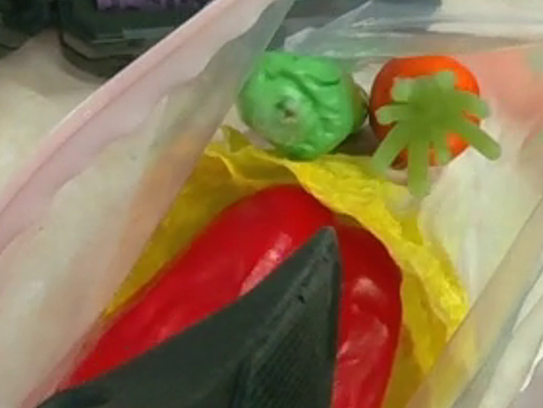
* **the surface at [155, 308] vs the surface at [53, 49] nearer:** surface at [155, 308]
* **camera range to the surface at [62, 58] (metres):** 0.486
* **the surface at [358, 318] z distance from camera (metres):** 0.195
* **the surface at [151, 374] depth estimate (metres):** 0.090
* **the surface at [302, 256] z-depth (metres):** 0.128
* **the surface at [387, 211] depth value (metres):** 0.192
